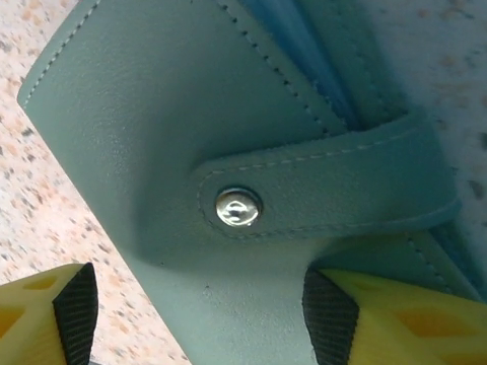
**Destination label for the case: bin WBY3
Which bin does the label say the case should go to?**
Bin WBY3

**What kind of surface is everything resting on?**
It is resting on a pale, speckled surface that looks like stone or terrazzo.

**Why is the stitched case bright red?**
It isn't red; it's a muted green.

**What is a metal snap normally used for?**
It is used to fasten a strap or flap so that something stays closed.

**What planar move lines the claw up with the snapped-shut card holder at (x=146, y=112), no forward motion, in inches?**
You'd go 0.5 inches left and 1.5 inches up.

